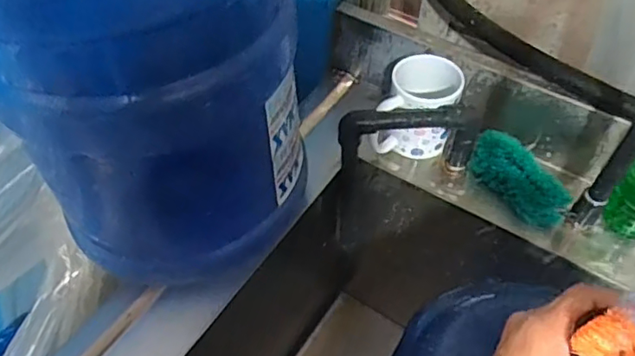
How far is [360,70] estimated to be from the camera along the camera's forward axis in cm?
75.8

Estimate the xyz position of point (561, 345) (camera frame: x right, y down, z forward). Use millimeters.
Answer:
(141, 97, 327)

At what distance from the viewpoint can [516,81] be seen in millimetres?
629

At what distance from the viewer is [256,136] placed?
0.470 m

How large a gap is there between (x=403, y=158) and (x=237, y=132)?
29.7 cm

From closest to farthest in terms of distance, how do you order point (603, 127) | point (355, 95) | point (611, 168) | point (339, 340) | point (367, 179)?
1. point (611, 168)
2. point (603, 127)
3. point (367, 179)
4. point (355, 95)
5. point (339, 340)

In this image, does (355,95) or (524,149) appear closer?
(524,149)

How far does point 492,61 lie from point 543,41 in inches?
5.26

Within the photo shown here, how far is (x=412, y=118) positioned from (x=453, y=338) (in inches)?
9.69

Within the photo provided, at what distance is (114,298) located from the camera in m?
0.573

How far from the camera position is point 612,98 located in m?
0.581

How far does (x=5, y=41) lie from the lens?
1.299 feet

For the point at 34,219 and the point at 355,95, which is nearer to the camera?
the point at 34,219

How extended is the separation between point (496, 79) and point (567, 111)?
8.4cm

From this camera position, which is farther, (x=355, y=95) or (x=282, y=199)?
(x=355, y=95)

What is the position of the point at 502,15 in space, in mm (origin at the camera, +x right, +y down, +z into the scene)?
(243, -213, 741)

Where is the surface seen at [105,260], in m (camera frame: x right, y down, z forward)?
(-0.217, 0.085, 0.579)

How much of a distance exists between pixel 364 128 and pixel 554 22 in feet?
0.989

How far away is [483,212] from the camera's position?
2.160 ft

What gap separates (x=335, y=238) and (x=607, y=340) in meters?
0.507

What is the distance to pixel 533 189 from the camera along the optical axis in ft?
2.058

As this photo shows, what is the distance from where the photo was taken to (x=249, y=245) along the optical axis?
55.1cm

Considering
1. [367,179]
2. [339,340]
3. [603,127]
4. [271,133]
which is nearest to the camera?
[271,133]
